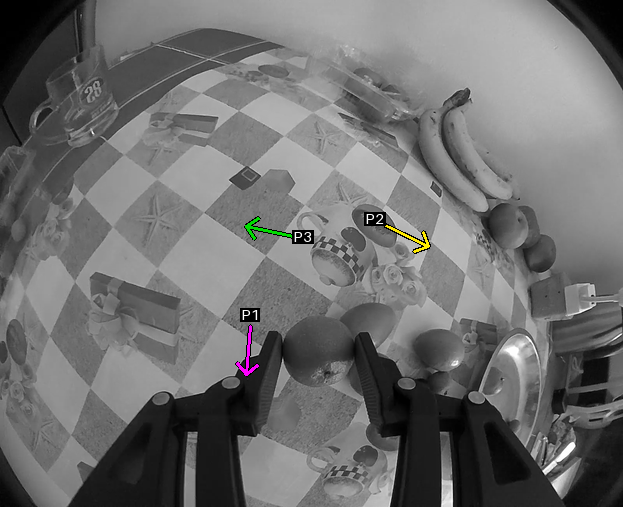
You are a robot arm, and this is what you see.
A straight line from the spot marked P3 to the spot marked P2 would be 0.19m long.
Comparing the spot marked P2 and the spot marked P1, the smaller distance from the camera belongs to the spot marked P1.
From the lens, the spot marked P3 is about 0.19m away.
